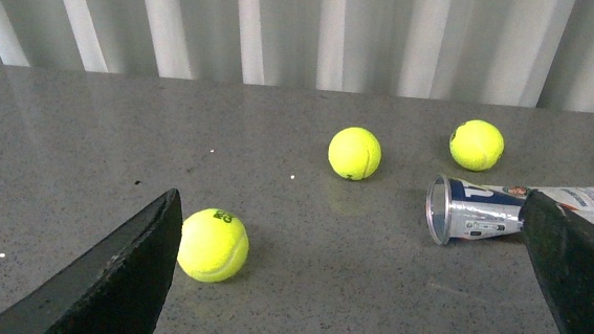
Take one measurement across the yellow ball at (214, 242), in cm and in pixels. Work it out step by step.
Real span ≈ 6.3 cm
Endpoints: (208, 281), (220, 210)
Span in pixels = √((220 − 208)² + (281 − 210)²) = 72 px
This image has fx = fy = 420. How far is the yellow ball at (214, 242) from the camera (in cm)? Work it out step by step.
Depth = focal length × real span / span in pixels = 420 × 6.3 / 72 = 36.8 cm
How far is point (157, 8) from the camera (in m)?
0.686
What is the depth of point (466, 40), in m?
0.695
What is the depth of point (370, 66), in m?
0.738
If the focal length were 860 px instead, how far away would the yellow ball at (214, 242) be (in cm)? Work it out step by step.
Depth = focal length × real span / span in pixels = 860 × 6.3 / 72 = 75.2 cm
